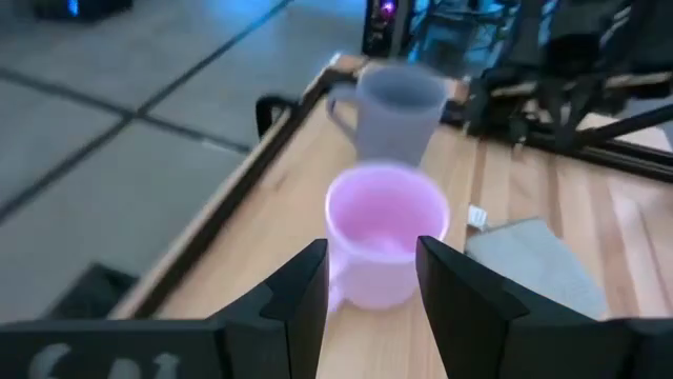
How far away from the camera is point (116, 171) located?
1.692 meters

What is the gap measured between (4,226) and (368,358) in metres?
1.801

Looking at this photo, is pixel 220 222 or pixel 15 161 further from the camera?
pixel 15 161

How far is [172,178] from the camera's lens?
5.496 ft

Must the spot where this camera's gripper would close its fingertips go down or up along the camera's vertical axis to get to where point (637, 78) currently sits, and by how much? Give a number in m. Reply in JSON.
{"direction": "up", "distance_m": 0.143}

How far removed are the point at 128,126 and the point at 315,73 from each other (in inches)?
49.81

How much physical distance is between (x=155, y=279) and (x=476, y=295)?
45.8 cm

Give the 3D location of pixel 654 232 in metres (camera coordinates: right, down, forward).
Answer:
(0.514, 0.064, 0.549)

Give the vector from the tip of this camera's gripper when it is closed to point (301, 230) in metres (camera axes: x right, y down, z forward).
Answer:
(-0.067, 0.036, 0.399)

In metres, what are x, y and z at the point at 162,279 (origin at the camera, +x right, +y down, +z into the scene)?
(-0.226, 0.110, 0.433)

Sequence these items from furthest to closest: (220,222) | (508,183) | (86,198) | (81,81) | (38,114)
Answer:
(81,81), (38,114), (86,198), (508,183), (220,222)

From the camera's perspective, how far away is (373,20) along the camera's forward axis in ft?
8.458

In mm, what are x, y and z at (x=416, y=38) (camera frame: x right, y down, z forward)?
(598, -1193, 2617)

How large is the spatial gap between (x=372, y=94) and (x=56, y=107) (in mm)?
2428

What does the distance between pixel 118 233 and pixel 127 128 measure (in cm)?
75.2

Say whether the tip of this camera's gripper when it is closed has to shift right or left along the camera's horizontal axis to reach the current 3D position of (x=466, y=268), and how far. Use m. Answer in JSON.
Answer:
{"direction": "right", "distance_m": 0.020}

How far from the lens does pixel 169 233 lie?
1463 mm

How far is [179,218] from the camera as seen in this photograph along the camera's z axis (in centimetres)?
151.8

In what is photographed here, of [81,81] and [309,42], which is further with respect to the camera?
[309,42]

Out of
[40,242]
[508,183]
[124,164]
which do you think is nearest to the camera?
[508,183]

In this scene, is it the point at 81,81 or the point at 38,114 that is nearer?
the point at 38,114

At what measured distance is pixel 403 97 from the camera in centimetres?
36.7

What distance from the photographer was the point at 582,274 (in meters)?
0.457

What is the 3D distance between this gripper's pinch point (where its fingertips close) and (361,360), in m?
0.333

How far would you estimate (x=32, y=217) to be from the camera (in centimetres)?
147.7

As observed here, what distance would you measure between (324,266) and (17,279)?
5.714 feet

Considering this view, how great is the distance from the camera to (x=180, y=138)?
1882 millimetres
